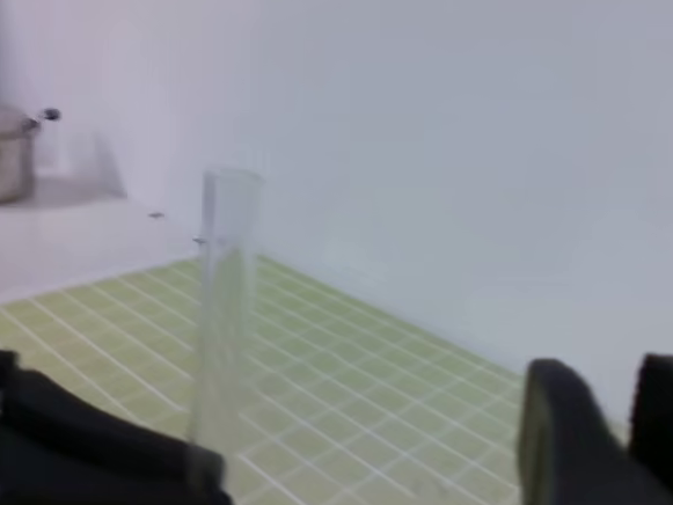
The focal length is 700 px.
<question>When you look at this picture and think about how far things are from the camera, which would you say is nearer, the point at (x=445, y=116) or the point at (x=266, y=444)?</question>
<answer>The point at (x=266, y=444).</answer>
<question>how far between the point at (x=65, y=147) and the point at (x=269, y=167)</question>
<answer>~64.1 centimeters.</answer>
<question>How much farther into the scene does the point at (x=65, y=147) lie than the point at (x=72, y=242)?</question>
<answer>~38.6 centimeters.</answer>
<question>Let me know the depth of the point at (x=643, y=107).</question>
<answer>~66.0 centimeters.</answer>
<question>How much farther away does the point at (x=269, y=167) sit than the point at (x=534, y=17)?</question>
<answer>~33.1 centimeters.</answer>
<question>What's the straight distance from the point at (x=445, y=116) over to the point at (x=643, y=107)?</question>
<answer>~22.3 centimeters.</answer>
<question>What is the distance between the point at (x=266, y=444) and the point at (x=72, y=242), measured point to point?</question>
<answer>~60.4 centimeters.</answer>
